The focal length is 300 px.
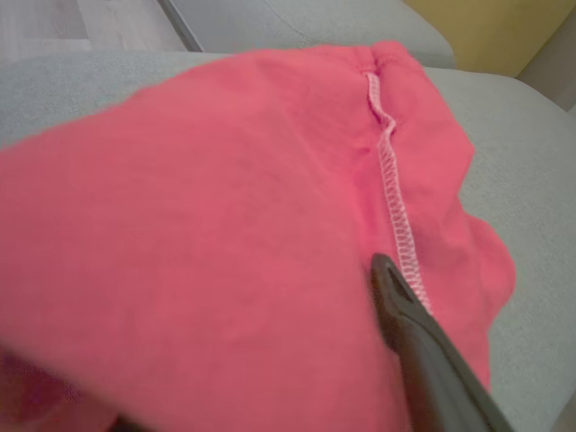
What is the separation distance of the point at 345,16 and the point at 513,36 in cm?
47.9

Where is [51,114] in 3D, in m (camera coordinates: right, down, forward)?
(-0.214, -0.092, 0.281)

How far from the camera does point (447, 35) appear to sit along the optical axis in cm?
85.2

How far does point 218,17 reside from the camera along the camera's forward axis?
76.6 centimetres

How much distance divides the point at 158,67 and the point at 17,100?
14.1cm

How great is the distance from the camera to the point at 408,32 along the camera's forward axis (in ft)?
2.669

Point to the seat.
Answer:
(555, 180)

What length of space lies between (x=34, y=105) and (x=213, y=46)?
651 mm

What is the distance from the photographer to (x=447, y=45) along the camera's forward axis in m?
0.850

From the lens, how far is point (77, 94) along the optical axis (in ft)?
0.974

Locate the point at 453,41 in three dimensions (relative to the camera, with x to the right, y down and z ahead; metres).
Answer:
(0.489, -0.516, 0.840)

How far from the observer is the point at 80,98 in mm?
298

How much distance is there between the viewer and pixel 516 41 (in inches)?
30.74

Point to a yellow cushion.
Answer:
(495, 24)

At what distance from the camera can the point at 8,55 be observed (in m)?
0.889
